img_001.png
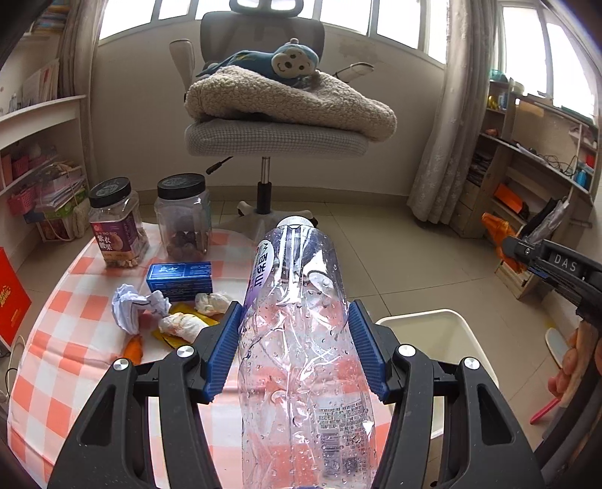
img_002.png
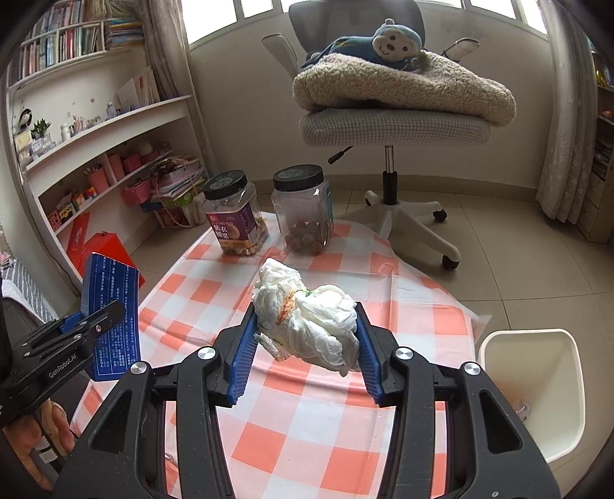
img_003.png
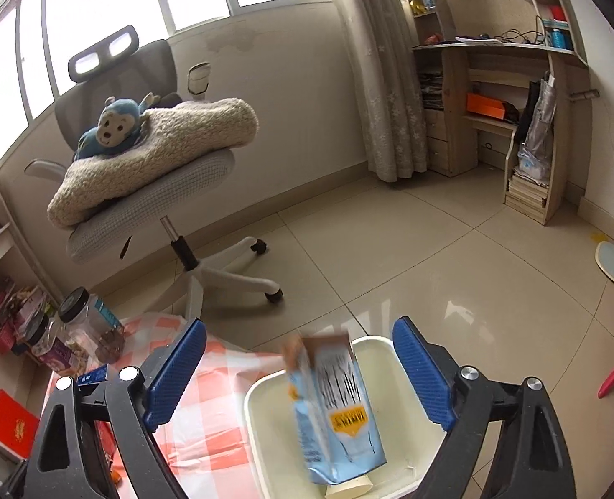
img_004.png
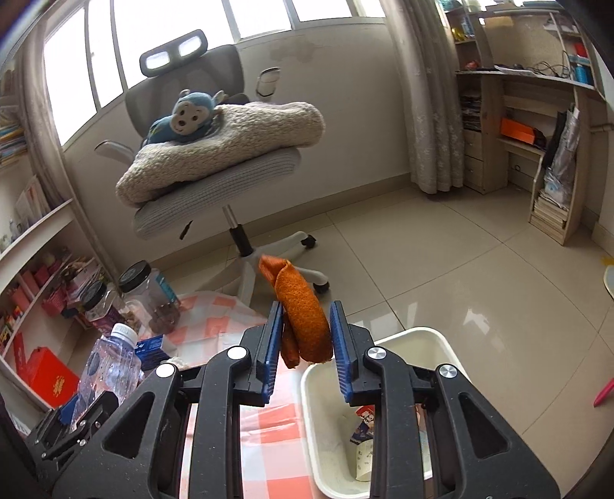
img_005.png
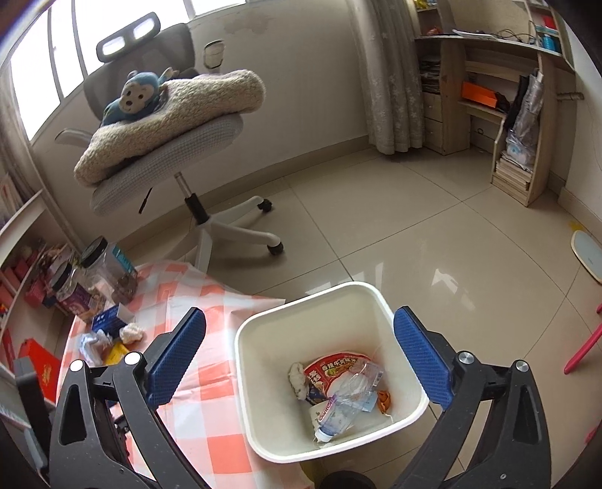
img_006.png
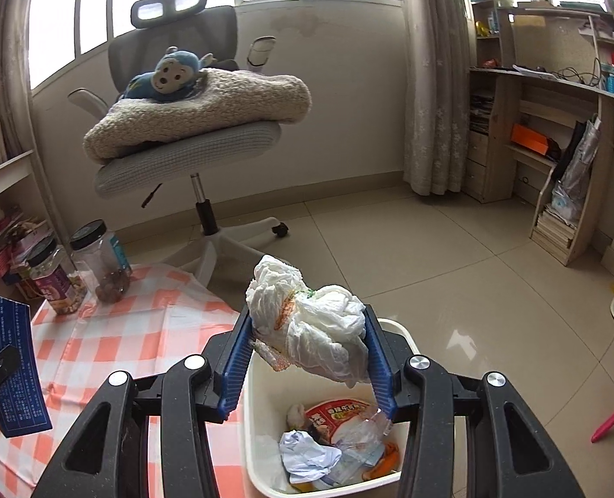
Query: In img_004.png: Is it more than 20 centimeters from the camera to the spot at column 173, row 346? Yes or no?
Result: yes
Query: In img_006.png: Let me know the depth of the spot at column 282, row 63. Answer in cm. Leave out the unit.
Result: 101.2
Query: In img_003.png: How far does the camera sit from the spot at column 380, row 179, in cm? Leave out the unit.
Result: 124.1
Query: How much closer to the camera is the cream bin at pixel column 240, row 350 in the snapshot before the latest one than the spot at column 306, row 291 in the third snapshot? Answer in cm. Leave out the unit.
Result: 53.0
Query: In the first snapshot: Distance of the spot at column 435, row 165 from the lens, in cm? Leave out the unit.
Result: 107.7
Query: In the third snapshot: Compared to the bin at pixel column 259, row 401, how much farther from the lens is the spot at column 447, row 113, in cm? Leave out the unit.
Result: 69.3
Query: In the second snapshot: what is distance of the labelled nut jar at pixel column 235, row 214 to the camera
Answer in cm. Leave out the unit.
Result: 43.8
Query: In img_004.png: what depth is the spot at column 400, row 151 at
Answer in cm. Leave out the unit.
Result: 125.4
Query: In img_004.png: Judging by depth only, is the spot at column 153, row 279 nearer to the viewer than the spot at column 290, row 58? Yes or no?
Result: yes
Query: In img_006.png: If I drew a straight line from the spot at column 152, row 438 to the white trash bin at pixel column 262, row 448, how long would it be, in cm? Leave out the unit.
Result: 14.0
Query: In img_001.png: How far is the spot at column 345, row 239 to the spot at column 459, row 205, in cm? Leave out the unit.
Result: 90.9
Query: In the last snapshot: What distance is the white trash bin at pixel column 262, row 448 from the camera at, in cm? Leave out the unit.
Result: 24.6
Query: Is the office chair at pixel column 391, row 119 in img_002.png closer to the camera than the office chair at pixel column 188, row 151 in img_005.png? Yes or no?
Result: yes
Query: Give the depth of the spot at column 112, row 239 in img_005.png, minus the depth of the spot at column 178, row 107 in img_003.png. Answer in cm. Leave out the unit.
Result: 65.7
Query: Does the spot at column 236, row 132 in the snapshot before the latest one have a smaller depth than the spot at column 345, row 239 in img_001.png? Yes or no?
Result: yes
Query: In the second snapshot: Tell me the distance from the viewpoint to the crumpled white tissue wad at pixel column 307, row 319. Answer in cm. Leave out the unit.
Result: 9.3
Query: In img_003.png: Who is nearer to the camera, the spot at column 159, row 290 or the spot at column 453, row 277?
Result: spot at column 453, row 277
